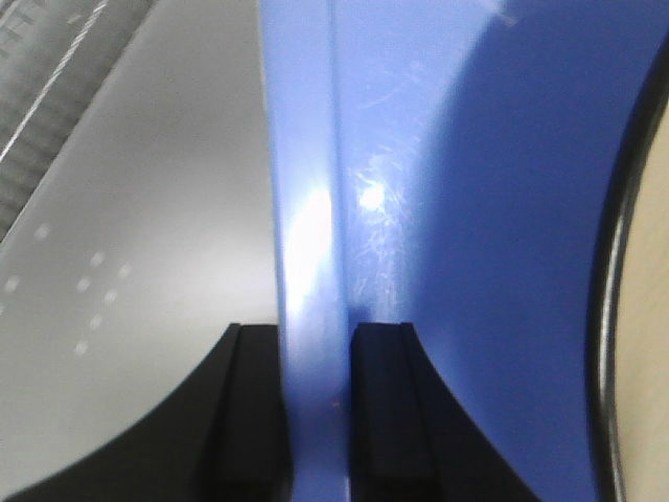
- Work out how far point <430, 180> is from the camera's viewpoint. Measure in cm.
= 15.8
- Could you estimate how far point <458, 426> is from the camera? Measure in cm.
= 7.7
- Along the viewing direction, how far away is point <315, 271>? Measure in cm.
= 9.2
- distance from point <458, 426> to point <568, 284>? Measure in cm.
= 10.4
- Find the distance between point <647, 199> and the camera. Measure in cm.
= 12.3
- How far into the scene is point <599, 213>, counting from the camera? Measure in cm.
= 16.2
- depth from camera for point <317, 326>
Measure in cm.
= 9.2
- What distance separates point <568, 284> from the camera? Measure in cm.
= 16.3
